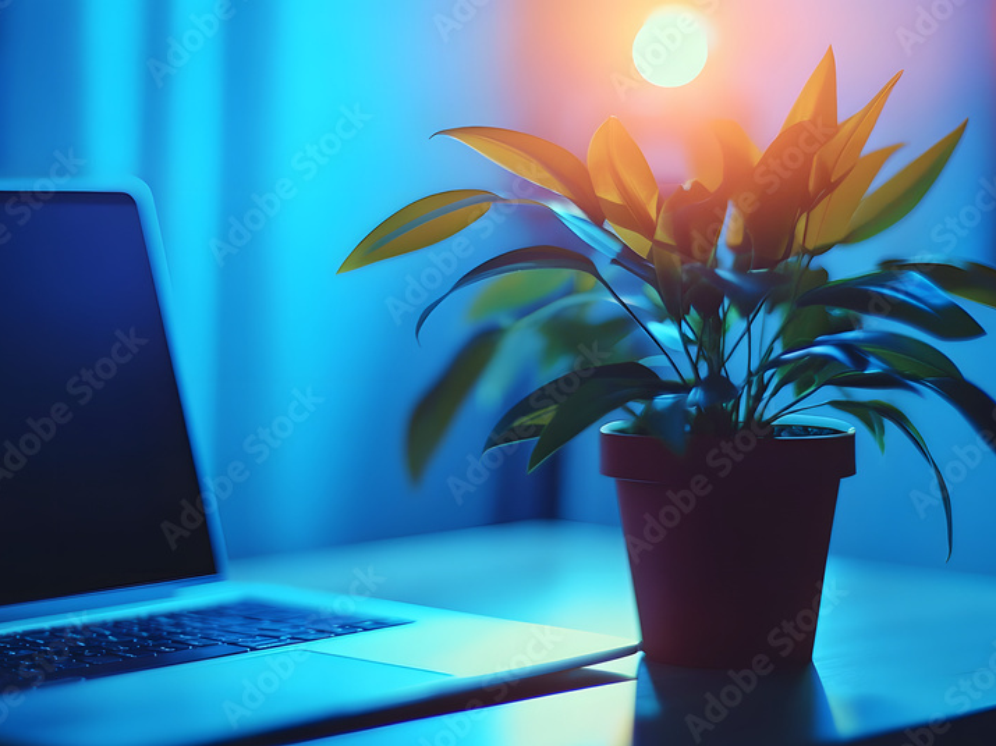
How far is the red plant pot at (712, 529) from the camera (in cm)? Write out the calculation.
Edges: (599, 468), (855, 468)
Physical span ≈ 15.3 cm
Span in the image = 855 - 599 = 256 px
Focal length ≈ 1400 px
Distance = focal length · physical span / span in the image = 1400 · 15.3 / 256 = 83.7 cm
